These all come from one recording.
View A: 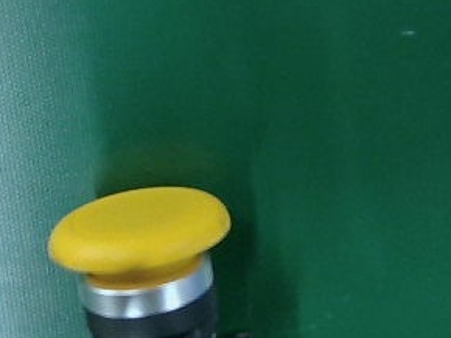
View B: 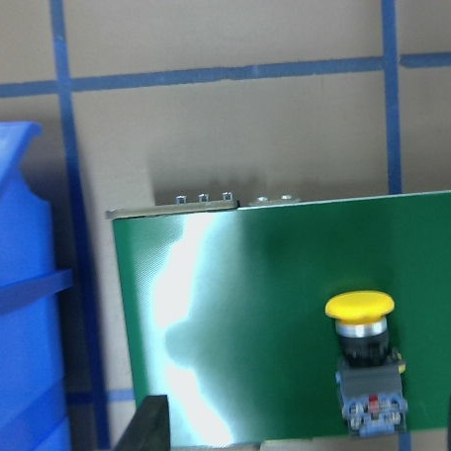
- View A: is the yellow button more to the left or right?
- left
